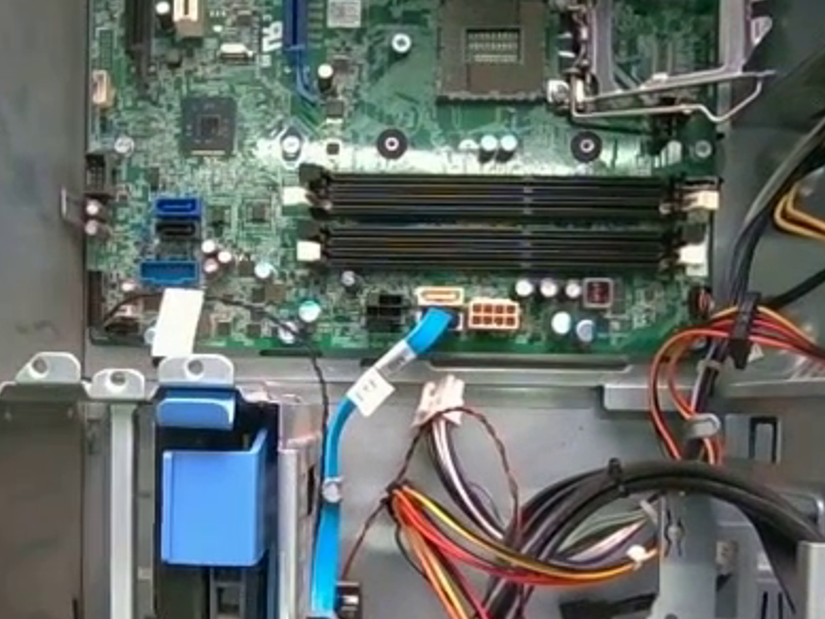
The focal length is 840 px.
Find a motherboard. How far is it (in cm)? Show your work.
Position in the image: (342, 145)
Opposite edges: (90, 137), (715, 137)
Size in the image = 715 − 90 = 625 px
Physical size ≈ 24.1 cm
Distance from the camera = focal length × physical size / size in the image = 840 × 24.1 / 625 = 32.4 cm
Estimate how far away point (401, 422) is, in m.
0.337
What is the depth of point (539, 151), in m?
0.322
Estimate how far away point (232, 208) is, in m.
0.327
